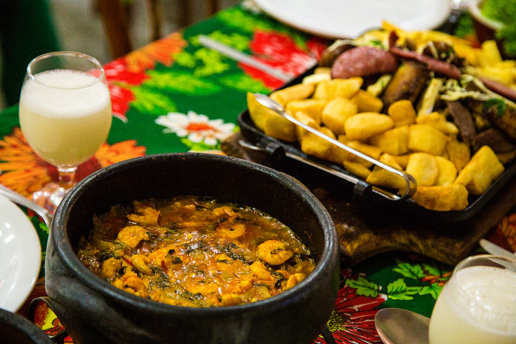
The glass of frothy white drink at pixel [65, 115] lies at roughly 0.754 m from the camera.
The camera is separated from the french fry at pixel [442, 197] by 0.749 m.
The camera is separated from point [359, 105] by 0.866 m.
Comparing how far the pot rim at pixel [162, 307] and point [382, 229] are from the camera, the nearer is the pot rim at pixel [162, 307].
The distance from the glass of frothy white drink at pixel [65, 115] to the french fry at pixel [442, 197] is 0.359 m.
